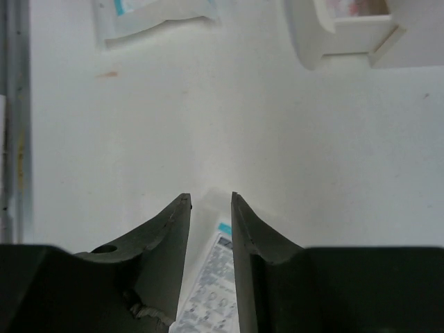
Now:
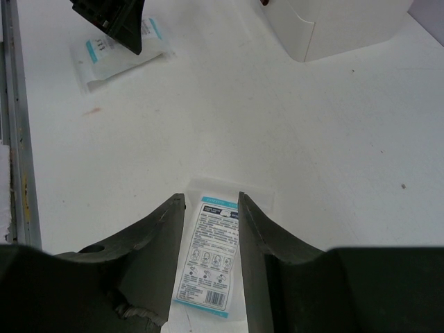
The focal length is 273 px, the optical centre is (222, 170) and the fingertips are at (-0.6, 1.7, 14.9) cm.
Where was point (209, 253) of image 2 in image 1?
[215, 294]
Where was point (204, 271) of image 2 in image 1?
[206, 312]
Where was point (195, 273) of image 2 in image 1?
[196, 311]
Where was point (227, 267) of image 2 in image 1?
[231, 312]
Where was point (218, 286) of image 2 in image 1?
[218, 331]
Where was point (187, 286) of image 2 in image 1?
[186, 322]
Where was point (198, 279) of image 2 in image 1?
[198, 319]
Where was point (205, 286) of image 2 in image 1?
[205, 328]
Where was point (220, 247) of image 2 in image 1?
[229, 290]
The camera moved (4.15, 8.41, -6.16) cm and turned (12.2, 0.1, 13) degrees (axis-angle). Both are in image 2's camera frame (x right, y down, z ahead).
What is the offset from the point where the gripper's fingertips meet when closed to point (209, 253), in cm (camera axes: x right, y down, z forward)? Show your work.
Match in image 1: (215, 294)
Lens distortion: small
With the camera's turn undone = (215, 294) rotated by (-12.2, -0.1, -13) degrees = (253, 371)
Shift in y = 371 - 253 = 118 px
Pixels from centre = 371 - 170 = 201 px
Depth = (focal length · move down - pixels from centre · move ahead) / shift = (273 · 8.41 - 201 · (-6.16)) / 118 = (2295.93 - (-1238.16)) / 118 = 3534.09 / 118 = 29.9 cm
Right of the camera = (x - centre x) · depth / focal length = (209 - 222) · 29.9 / 273 = -1.4 cm
Down from the camera = (y - centre y) · depth / focal length = (253 - 170) · 29.9 / 273 = 9.1 cm
Offset = (right, down, depth) - fingertips = (-1.4, 9.1, 29.9) - (-0.6, 1.7, 14.9) = (-0.8, 7.4, 15.0) cm
Is that point where the fingertips would close? no
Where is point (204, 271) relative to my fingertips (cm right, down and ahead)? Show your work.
Match in image 1: (206, 312)
Lens distortion: small
With the camera's turn undone = (206, 312) rotated by (-12.2, -0.1, -13) degrees = (248, 396)
Shift in y = 396 - 271 = 125 px
Pixels from centre = 396 - 170 = 226 px
Depth = (focal length · move down - pixels from centre · move ahead) / shift = (273 · 8.41 - 226 · (-6.16)) / 125 = (2295.93 - (-1392.16)) / 125 = 3688.09 / 125 = 29.5 cm
Right of the camera = (x - centre x) · depth / focal length = (204 - 222) · 29.5 / 273 = -1.9 cm
Down from the camera = (y - centre y) · depth / focal length = (271 - 170) · 29.5 / 273 = 10.9 cm
Offset = (right, down, depth) - fingertips = (-1.9, 10.9, 29.5) - (-0.6, 1.7, 14.9) = (-1.3, 9.2, 14.6) cm
Is that point where the fingertips would close? no
